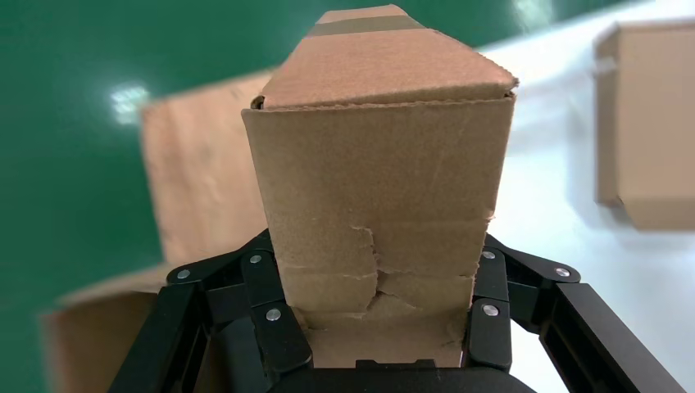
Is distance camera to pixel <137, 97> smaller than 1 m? Yep
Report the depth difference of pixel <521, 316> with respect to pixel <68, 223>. -0.441 m
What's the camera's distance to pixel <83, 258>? 0.559 m
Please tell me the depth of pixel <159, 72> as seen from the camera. 0.558 m
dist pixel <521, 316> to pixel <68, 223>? 0.670 m
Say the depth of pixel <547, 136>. 0.485 m
